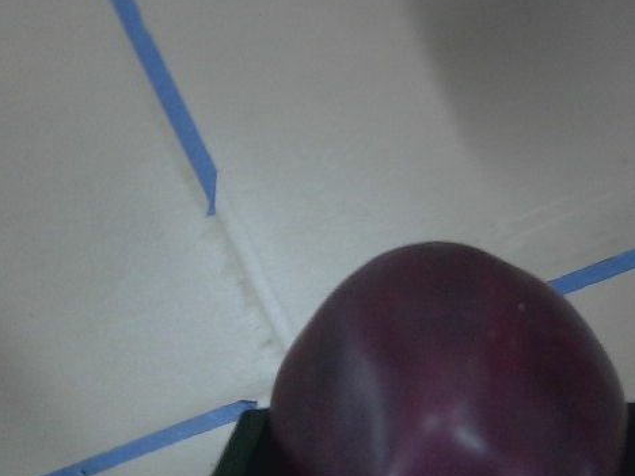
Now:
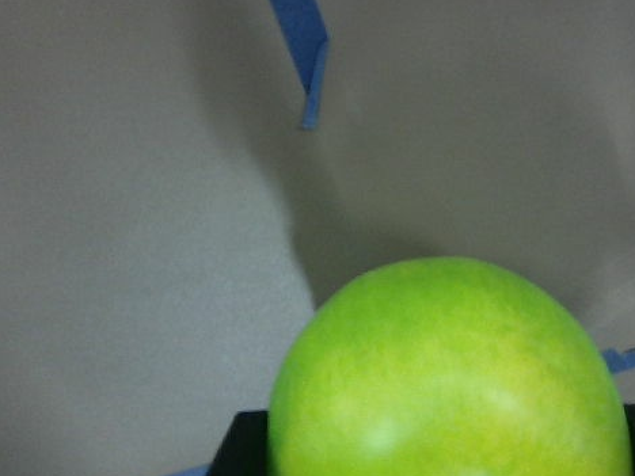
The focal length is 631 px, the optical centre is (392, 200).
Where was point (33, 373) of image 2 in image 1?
[70, 367]
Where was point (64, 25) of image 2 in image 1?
[87, 173]
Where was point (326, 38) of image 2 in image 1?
[214, 170]
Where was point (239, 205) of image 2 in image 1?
[178, 260]
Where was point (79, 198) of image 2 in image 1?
[95, 261]
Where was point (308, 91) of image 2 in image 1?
[208, 197]
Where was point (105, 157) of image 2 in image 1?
[108, 238]
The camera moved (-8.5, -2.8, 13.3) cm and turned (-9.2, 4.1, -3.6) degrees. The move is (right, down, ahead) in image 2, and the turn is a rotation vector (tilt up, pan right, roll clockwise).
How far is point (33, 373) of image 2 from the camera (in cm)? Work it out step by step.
Same point in image 1: (70, 367)
Lens distortion: small
With the camera's turn undone = (70, 367) rotated by (9.2, -4.1, 3.6) degrees = (14, 245)
Disparity in y = 245 - 373 = -128 px
Pixels from centre = 245 - 200 = 45 px
Depth = (focal length · move down - pixels from centre · move ahead) / disparity = (631 · (-2.8) - 45 · 13.3) / (-128) = (-1766.8 - 598.5) / (-128) = -2365.3 / (-128) = 18.5 cm
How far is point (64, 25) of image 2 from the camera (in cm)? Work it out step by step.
Same point in image 1: (87, 173)
Lens distortion: small
With the camera's turn undone = (87, 173) rotated by (9.2, -4.1, 3.6) degrees = (27, 45)
Disparity in x = 27 - 64 = -37 px
Pixels from centre = 27 - 392 = -365 px
Depth = (focal length · move right - pixels from centre · move ahead) / disparity = (631 · (-8.5) - (-365) · 13.3) / (-37) = (-5363.5 - (-4854.5)) / (-37) = -509 / (-37) = 13.8 cm
